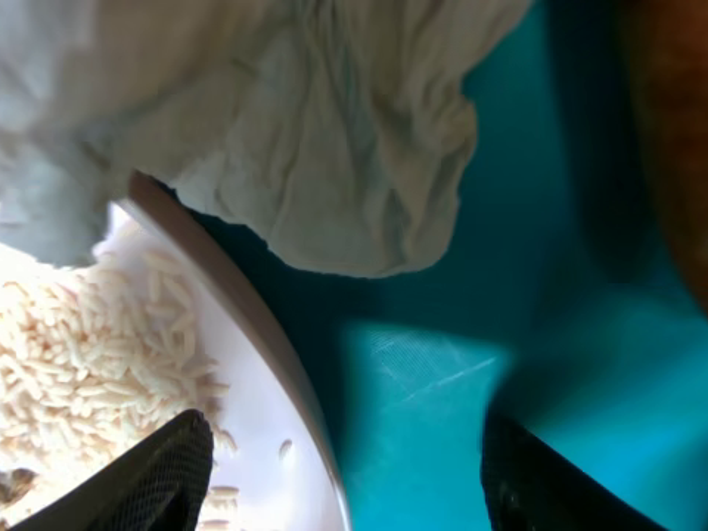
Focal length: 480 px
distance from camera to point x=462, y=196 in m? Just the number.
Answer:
0.075
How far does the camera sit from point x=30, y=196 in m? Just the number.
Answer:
0.051
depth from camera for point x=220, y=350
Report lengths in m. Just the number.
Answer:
0.089
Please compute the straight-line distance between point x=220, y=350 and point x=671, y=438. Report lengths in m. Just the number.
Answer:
0.087
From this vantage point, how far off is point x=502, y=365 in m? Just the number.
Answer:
0.088
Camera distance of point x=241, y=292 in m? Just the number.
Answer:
0.081
